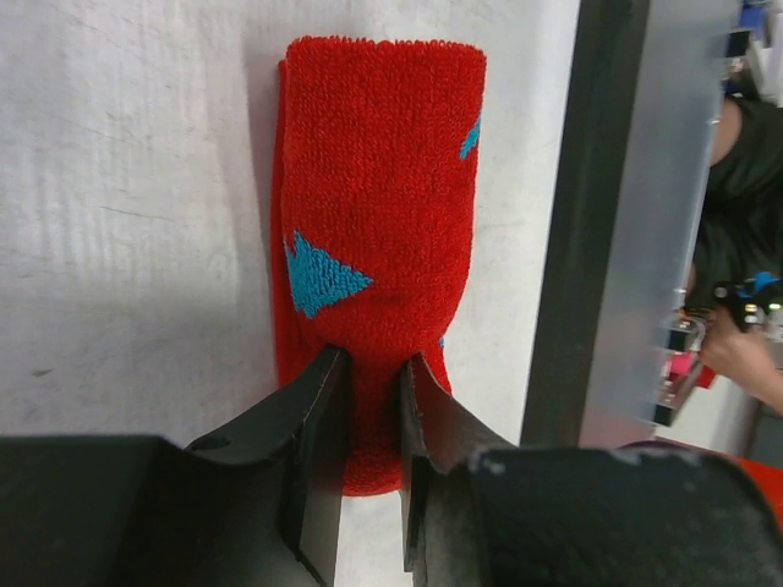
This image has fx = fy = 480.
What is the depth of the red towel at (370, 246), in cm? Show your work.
Real size ~ 12.3 cm
Edges: (354, 495), (384, 42)
Size in pixels = sqrt((384 - 354)**2 + (495 - 42)**2) = 454 px
Distance from the camera = focal length * real size / size in pixels = 480 * 12.3 / 454 = 13.0 cm
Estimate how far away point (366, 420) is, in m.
0.140
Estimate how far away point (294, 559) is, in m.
0.069
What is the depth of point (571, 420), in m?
0.420
